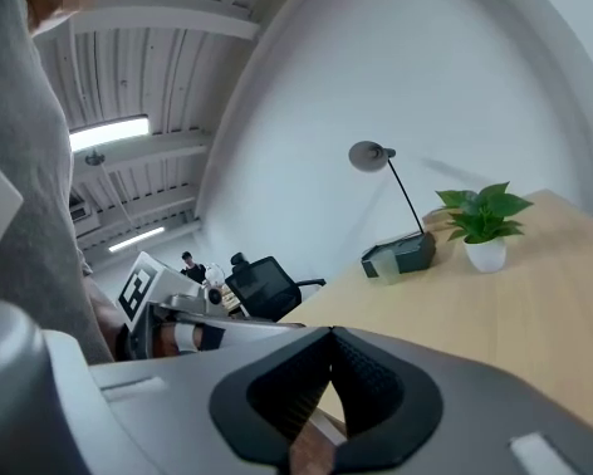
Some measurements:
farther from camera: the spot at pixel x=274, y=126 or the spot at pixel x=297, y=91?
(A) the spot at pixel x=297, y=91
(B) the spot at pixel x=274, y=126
B

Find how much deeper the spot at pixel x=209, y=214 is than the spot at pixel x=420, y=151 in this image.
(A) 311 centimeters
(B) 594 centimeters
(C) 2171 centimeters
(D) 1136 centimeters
A

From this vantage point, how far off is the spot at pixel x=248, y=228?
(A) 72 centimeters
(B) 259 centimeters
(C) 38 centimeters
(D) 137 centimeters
B

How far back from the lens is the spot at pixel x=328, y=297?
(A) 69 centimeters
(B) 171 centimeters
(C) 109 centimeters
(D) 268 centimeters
A

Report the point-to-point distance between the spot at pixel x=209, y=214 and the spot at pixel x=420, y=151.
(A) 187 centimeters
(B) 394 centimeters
B

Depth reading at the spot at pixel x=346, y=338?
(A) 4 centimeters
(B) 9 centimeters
B

